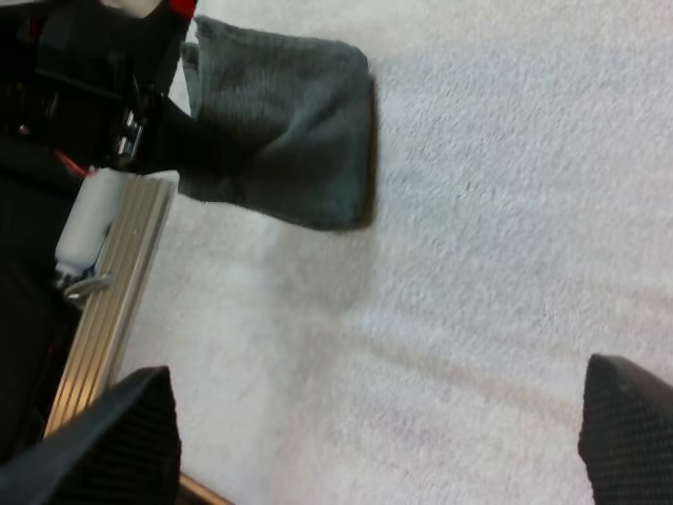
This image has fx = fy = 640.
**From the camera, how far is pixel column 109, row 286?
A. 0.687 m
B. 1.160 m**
A

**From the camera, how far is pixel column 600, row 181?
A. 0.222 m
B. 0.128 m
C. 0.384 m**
C

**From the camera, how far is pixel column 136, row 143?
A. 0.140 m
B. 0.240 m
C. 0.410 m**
C

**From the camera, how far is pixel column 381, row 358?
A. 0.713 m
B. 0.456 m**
B

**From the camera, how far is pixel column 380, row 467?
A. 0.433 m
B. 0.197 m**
A

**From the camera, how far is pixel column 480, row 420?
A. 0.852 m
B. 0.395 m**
B

